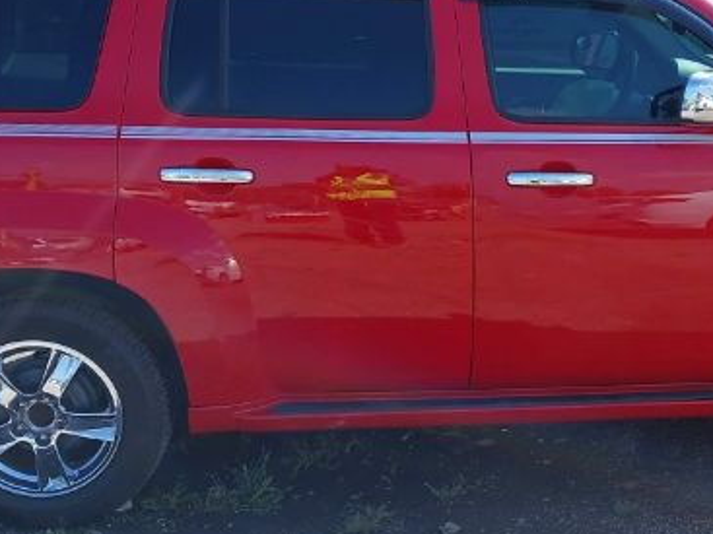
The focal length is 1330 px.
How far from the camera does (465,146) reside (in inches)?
178

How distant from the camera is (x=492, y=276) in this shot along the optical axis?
4594 millimetres

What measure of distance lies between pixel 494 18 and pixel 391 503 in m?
1.80

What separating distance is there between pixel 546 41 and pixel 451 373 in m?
1.23

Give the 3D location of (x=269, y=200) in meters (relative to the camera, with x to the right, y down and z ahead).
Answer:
(-0.29, -0.22, 4.50)

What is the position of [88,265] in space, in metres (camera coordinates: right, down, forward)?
(-0.89, -0.01, 4.52)

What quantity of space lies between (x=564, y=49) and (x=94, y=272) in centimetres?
180

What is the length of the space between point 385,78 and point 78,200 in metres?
1.11

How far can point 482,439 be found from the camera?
5.47 meters

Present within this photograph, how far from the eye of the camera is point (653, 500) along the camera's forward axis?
4844 millimetres

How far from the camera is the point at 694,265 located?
459cm

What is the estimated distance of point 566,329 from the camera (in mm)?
4659

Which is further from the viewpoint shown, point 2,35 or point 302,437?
point 302,437

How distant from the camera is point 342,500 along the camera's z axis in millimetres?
4935

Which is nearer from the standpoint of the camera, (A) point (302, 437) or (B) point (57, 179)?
(B) point (57, 179)

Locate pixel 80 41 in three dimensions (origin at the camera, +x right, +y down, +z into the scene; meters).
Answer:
(-0.93, -0.76, 4.59)

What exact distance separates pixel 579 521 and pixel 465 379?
2.13 ft

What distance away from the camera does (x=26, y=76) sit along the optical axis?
4.60 m

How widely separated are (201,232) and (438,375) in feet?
3.22

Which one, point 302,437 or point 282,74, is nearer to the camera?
point 282,74

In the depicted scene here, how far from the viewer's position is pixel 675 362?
186 inches
